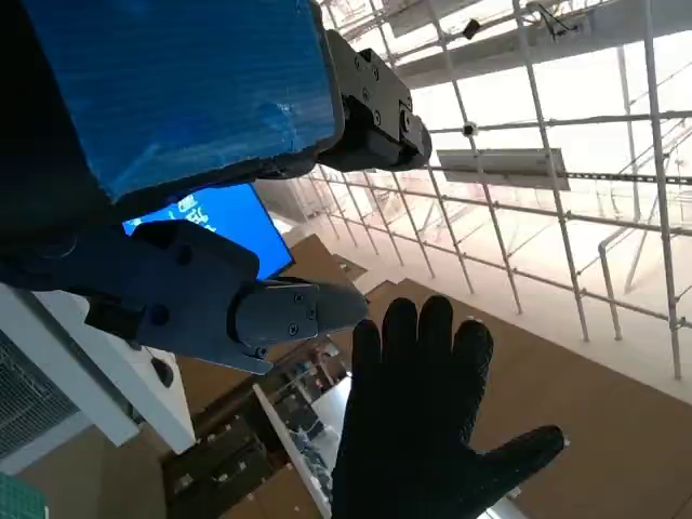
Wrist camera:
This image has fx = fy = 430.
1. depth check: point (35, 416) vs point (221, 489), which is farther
point (221, 489)
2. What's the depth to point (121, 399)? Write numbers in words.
nine hundred ninety-two millimetres
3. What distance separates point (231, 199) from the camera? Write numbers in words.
one thousand one hundred sixty-five millimetres
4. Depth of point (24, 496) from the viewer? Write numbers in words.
four hundred fifty-seven millimetres
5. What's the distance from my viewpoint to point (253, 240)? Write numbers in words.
one thousand two hundred thirty millimetres
